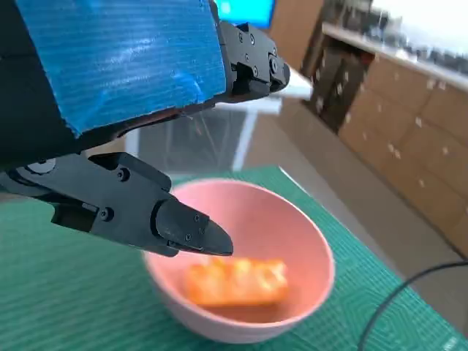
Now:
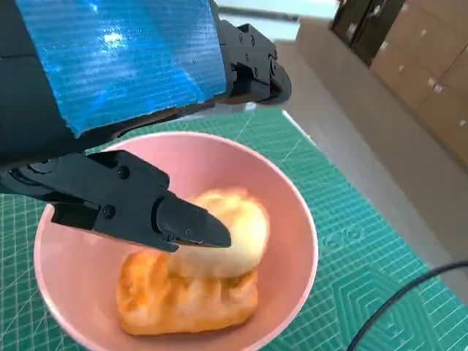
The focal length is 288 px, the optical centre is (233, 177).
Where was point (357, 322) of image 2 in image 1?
[361, 325]
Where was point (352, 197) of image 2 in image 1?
[343, 235]
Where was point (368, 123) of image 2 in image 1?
[341, 183]
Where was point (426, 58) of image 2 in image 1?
[384, 128]
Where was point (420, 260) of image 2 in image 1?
[401, 282]
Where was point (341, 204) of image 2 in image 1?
[336, 240]
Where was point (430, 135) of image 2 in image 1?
[396, 193]
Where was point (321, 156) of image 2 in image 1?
[315, 204]
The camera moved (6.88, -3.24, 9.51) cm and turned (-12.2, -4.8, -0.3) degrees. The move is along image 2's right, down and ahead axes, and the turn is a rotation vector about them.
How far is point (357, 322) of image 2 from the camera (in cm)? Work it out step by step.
Match in image 1: (361, 325)
Lens distortion: small
With the camera's turn undone = (361, 325) rotated by (12.2, 4.8, 0.3) degrees = (379, 259)
Parallax in y = 259 - 322 = -63 px
Pixels from centre = 259 - 177 = 82 px
Depth = (focal length * move down - pixels from centre * move ahead) / parallax = (288 * (-3.24) - 82 * 9.51) / (-63) = (-933.12 - 779.82) / (-63) = -1712.94 / (-63) = 27.2 cm
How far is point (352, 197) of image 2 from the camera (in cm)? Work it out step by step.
Match in image 1: (343, 235)
Lens distortion: small
With the camera's turn undone = (343, 235) rotated by (12.2, 4.8, 0.3) degrees = (369, 174)
Parallax in y = 174 - 197 = -23 px
Pixels from centre = 174 - 177 = -3 px
Depth = (focal length * move down - pixels from centre * move ahead) / parallax = (288 * (-3.24) - (-3) * 9.51) / (-23) = (-933.12 - (-28.53)) / (-23) = -904.59 / (-23) = 39.3 cm
